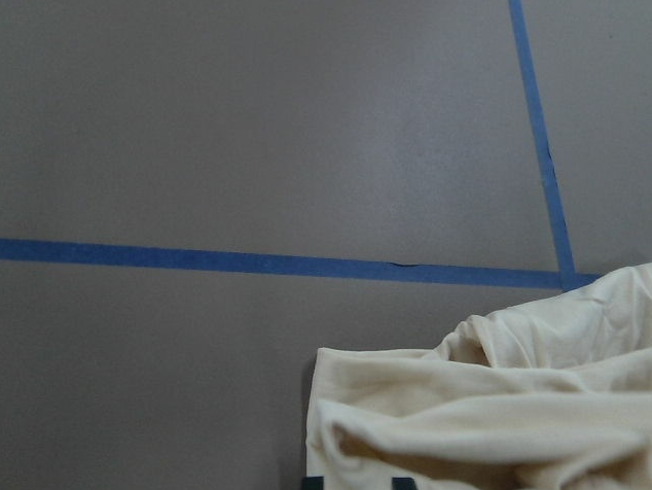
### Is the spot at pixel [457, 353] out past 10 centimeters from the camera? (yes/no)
Yes

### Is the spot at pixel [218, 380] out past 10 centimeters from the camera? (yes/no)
Yes

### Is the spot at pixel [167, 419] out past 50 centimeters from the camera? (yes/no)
No

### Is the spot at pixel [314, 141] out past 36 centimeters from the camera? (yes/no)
No

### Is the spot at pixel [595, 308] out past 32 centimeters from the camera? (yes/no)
No

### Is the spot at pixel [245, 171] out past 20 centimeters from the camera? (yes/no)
Yes

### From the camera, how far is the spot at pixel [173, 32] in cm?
27.3

